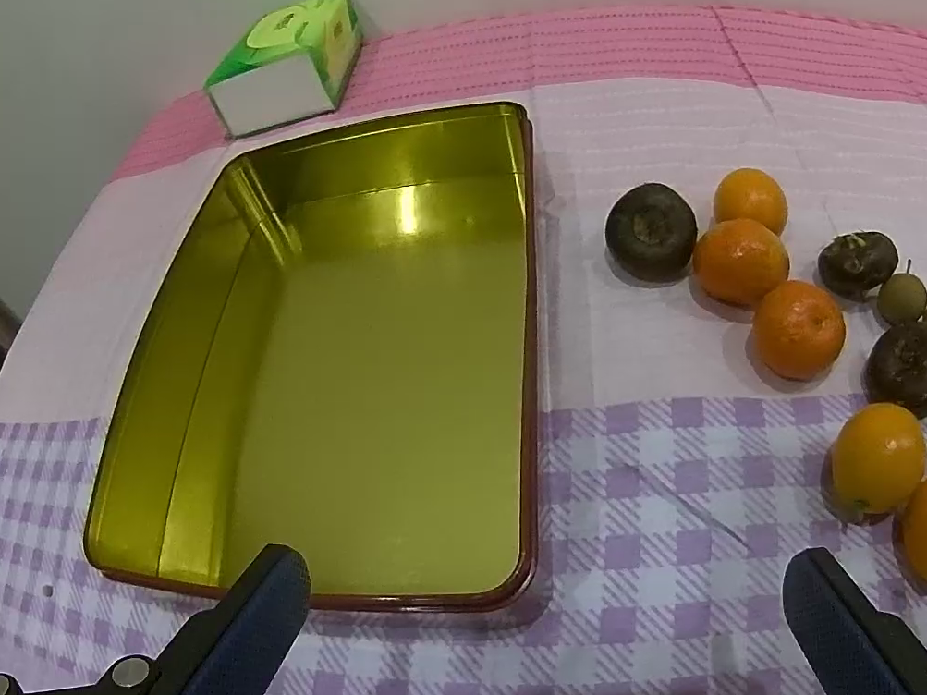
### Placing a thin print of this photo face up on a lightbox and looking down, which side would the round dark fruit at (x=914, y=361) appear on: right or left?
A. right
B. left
A

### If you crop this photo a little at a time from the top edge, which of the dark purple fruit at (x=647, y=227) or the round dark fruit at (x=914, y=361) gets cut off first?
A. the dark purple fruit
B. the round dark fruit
A

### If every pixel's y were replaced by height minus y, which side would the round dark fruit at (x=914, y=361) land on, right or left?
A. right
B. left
A

